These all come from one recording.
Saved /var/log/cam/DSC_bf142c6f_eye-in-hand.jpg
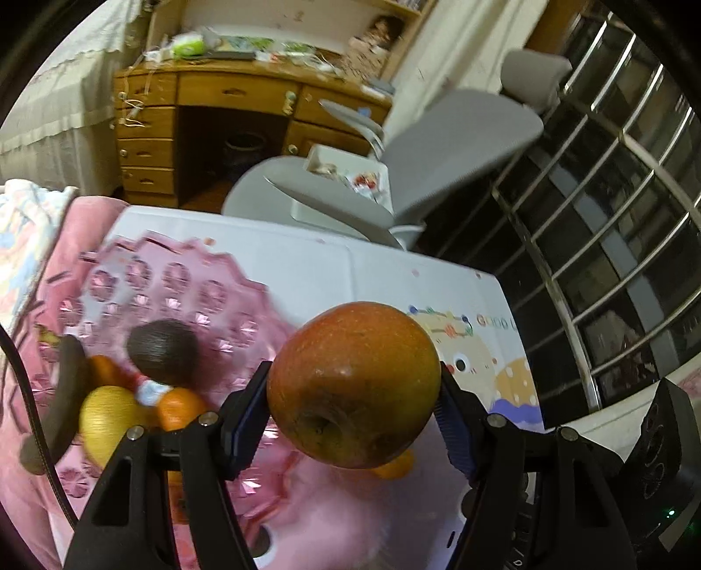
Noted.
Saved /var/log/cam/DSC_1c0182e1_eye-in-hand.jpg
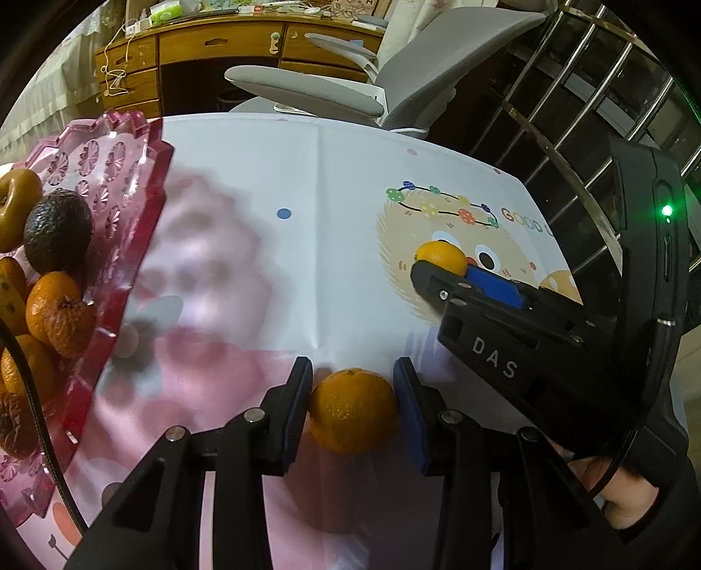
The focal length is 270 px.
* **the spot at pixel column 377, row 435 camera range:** 0.097 meters.
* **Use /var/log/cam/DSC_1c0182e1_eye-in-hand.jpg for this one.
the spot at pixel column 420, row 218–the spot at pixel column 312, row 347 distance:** 0.141 meters.
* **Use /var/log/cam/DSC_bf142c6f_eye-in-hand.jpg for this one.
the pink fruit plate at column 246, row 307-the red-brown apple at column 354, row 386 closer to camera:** The red-brown apple.
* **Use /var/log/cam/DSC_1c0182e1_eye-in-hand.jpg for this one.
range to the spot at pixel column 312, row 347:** 0.143 meters.
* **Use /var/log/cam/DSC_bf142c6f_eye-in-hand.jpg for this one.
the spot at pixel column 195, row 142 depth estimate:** 1.000 meters.
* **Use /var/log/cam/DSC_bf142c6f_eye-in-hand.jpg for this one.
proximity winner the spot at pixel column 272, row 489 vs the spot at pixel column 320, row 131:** The spot at pixel column 272, row 489.
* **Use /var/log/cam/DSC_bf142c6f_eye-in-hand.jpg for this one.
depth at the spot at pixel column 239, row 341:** 0.212 meters.
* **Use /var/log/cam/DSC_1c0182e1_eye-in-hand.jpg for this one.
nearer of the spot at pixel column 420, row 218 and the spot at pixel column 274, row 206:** The spot at pixel column 274, row 206.
